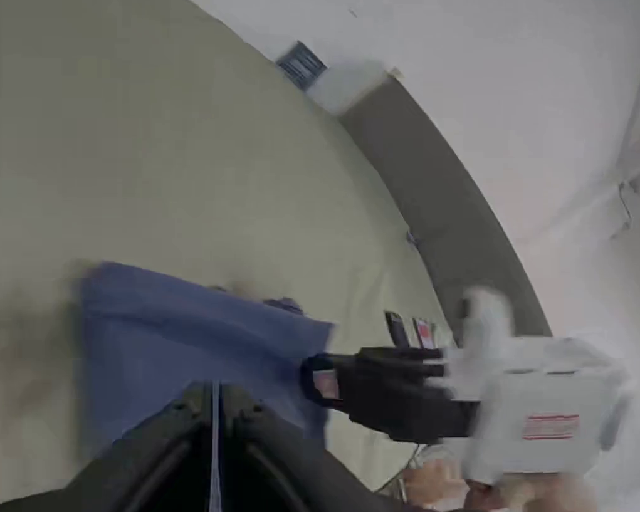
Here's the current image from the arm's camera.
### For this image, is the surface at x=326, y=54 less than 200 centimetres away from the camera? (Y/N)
Y

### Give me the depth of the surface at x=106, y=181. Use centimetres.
24.7

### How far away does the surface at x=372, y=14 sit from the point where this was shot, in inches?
44.6

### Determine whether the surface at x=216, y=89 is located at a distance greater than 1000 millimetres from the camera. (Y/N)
N

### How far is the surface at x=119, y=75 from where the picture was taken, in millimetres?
328

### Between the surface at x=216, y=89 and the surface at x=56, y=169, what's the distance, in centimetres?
40.1

